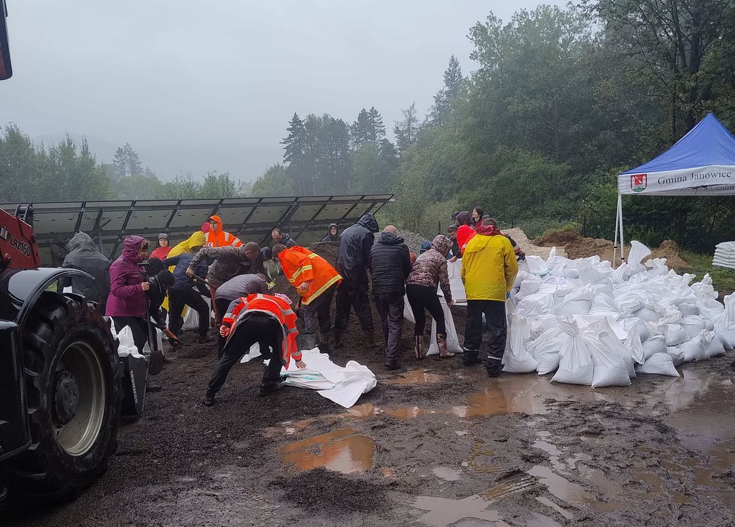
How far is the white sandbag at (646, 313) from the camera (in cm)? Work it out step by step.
Opposite edges: (633, 313), (661, 313)
Actual size: about 34.1 cm
Apparent size = 661 - 633 = 28 px
Focal length: about 550 px
Depth = focal length * actual size / apparent size = 550 * 34.1 / 28 = 669.8 cm
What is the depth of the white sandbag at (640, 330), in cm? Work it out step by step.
Opposite edges: (623, 319), (651, 336)
Actual size: about 35.9 cm
Apparent size = sqrt((651 - 623)^2 + (336 - 319)^2) = 33 px
Depth = focal length * actual size / apparent size = 550 * 35.9 / 33 = 598.3 cm
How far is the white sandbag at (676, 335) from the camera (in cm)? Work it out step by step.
Opposite edges: (665, 336), (690, 336)
Actual size: about 27.5 cm
Apparent size = 690 - 665 = 25 px
Depth = focal length * actual size / apparent size = 550 * 27.5 / 25 = 605.0 cm
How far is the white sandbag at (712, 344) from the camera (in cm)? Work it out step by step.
Opposite edges: (706, 330), (713, 357)
Actual size: about 31.6 cm
Apparent size = sqrt((713 - 706)^2 + (357 - 330)^2) = 28 px
Depth = focal length * actual size / apparent size = 550 * 31.6 / 28 = 620.7 cm
